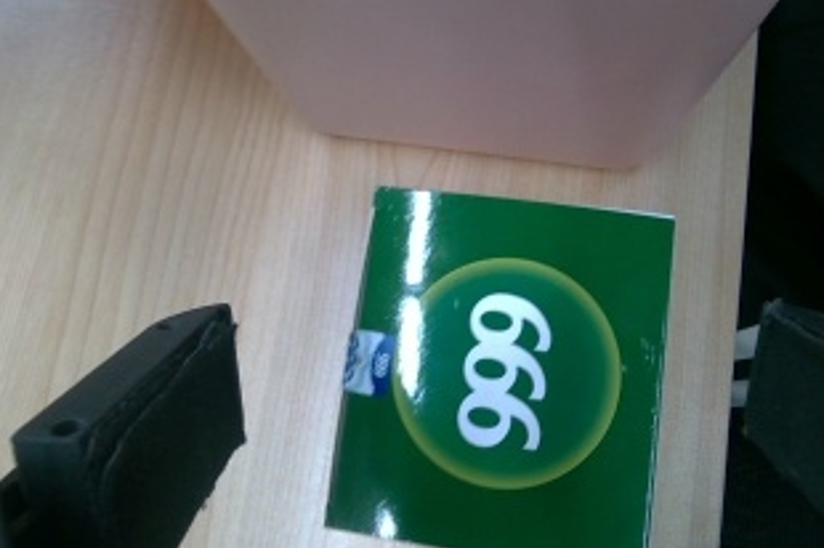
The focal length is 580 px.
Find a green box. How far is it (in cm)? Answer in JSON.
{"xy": [506, 371], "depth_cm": 13.8}
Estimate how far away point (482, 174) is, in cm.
22.7
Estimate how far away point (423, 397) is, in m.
0.139
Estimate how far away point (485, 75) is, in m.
0.172
